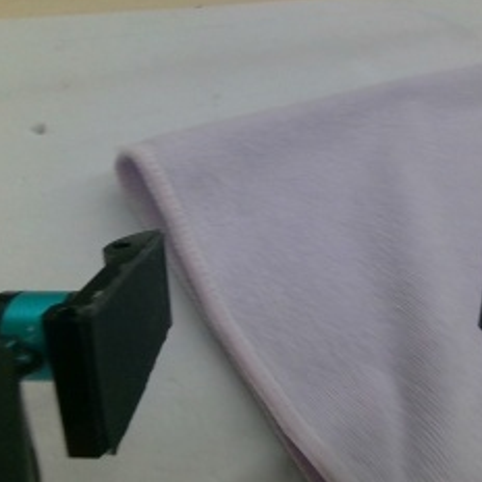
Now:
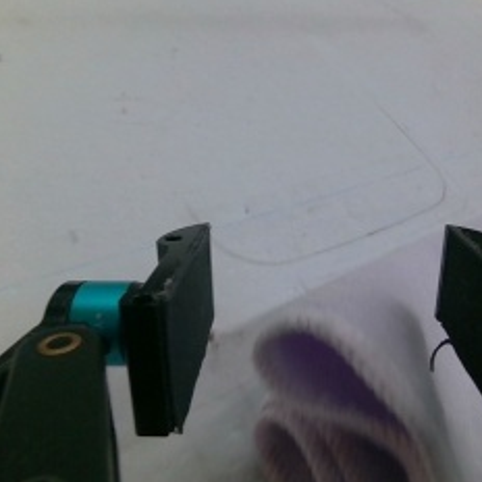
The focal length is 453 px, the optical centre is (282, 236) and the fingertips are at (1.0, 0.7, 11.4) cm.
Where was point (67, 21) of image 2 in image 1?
[108, 79]
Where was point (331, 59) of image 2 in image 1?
[376, 83]
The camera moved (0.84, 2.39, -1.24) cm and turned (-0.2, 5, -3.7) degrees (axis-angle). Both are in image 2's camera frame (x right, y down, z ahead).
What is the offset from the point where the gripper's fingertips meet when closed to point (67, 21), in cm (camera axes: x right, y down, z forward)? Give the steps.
In image 1: (108, 79)
Lens distortion: small
With the camera's turn undone = (108, 79) rotated by (0.2, -5, 3.7) degrees = (72, 59)
Disparity in y = 59 - 21 = 38 px
Pixels from centre = 59 - 236 = -177 px
Depth = (focal length × move down - pixels from centre × move ahead) / disparity = (453 × 2.39 - (-177) × (-1.24)) / 38 = (1082.67 - 219.48) / 38 = 863.19 / 38 = 22.7 cm
Right of the camera ≈ -10.9 cm
Down from the camera ≈ -10.9 cm
From the fingertips = (right, down, depth) - fingertips = (-10.9, -10.9, 22.7) - (1.0, 0.7, 11.4) = (-11.9, -11.6, 11.3) cm
Would the fingertips close on that exact spot? no
